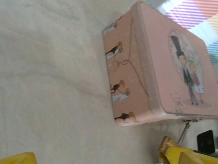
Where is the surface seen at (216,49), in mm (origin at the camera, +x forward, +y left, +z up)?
(639, -340, 102)

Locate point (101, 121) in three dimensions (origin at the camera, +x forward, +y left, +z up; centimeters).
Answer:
(28.9, 1.1, -5.7)

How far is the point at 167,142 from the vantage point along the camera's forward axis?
31.7 cm

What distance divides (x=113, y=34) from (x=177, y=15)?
0.321 metres

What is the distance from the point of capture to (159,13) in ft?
1.118

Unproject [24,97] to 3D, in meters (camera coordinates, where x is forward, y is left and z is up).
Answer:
(0.223, 0.095, -0.017)

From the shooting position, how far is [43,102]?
0.779 feet

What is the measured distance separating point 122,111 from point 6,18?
197 millimetres

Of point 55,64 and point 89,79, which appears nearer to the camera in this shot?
point 55,64

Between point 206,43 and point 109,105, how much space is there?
46.5 cm

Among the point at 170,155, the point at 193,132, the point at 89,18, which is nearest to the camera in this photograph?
the point at 170,155

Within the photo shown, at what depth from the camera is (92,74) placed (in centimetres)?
30.9

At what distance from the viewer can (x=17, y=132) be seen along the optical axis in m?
0.205

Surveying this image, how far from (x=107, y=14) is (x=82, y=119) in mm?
219

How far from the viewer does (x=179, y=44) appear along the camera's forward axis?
14.02 inches

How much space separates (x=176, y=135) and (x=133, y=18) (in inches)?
9.96

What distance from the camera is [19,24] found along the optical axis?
0.820ft

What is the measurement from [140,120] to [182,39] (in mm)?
183

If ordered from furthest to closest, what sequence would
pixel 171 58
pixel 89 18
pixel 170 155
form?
pixel 89 18, pixel 171 58, pixel 170 155

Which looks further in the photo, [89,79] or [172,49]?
[172,49]

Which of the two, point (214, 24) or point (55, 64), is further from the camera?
point (214, 24)

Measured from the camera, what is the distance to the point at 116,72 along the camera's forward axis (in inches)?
12.58

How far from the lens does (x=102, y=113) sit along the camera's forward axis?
0.968ft
